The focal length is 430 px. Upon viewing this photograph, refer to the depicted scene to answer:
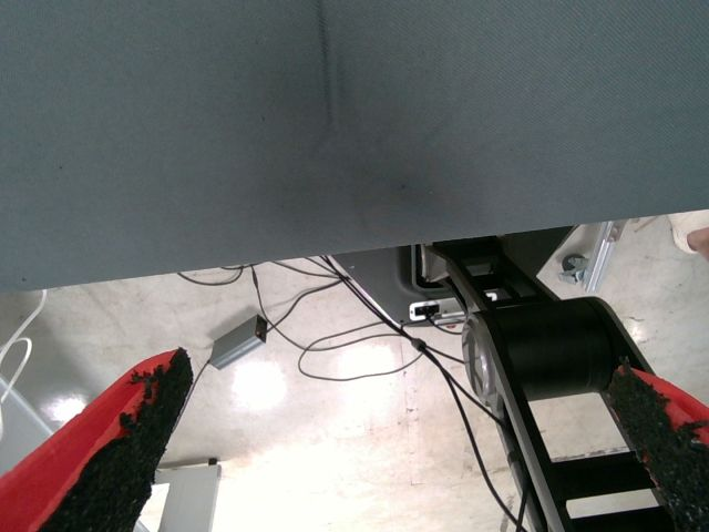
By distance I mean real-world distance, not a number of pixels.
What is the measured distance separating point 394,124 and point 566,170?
96mm

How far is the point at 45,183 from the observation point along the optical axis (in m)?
0.197

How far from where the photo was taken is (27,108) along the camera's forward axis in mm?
177

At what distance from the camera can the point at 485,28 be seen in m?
0.178

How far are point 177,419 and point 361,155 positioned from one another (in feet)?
0.495

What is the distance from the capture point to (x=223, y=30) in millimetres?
168

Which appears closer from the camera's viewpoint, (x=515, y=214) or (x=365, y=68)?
(x=365, y=68)

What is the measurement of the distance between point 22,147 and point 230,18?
0.109 metres

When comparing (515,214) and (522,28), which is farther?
(515,214)

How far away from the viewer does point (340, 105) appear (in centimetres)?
19.1

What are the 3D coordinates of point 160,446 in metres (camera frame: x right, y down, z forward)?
(-0.037, 0.032, 0.080)

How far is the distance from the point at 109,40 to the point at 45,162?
65mm

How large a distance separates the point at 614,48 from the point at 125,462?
0.231 meters

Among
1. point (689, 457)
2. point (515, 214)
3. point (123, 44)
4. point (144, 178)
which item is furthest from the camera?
point (515, 214)

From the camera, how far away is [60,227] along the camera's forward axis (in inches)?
8.32

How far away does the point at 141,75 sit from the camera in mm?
174

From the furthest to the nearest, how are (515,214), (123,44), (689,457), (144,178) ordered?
1. (515,214)
2. (144,178)
3. (123,44)
4. (689,457)

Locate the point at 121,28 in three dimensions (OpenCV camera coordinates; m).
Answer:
(-0.092, -0.093, 0.163)

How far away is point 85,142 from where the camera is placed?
0.188 meters

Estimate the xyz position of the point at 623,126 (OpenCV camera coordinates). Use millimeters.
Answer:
(130, -72, 212)

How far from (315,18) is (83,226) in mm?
149

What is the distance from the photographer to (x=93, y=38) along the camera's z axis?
6.47 inches

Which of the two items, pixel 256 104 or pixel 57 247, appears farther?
pixel 57 247
